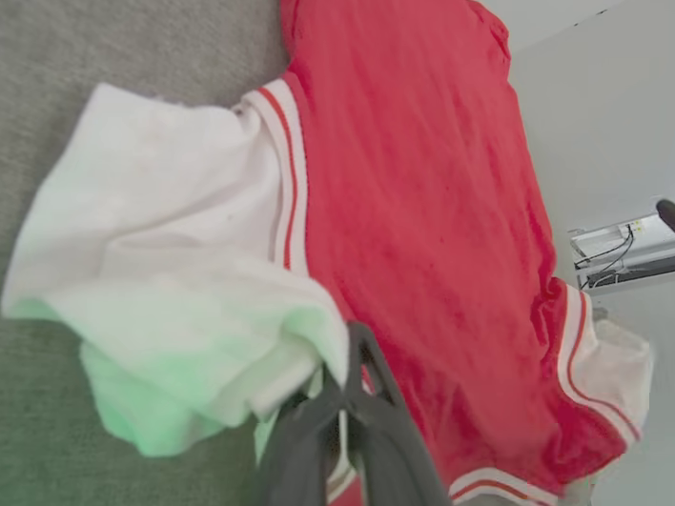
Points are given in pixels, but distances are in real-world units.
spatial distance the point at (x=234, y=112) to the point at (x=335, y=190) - 2 inches
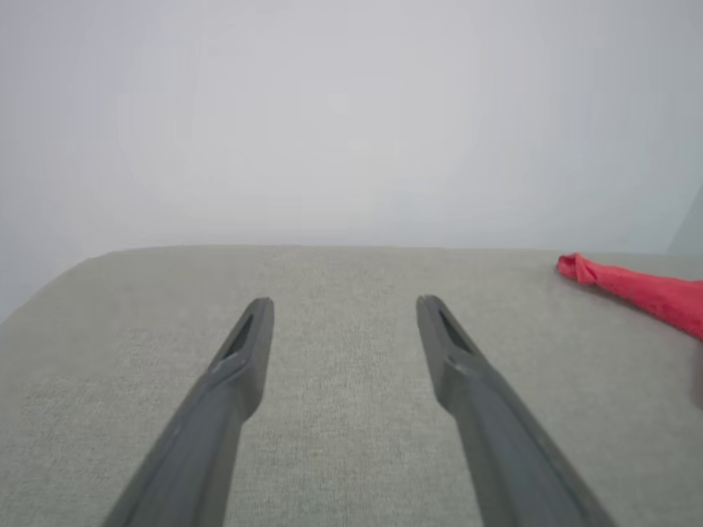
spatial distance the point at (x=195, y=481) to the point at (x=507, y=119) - 24 inches
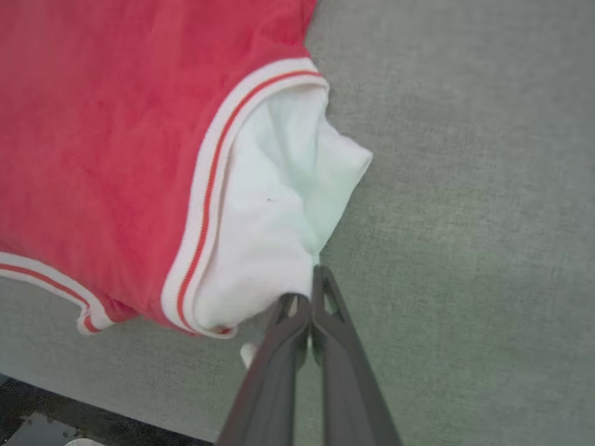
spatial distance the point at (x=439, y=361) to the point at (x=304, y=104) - 6 inches
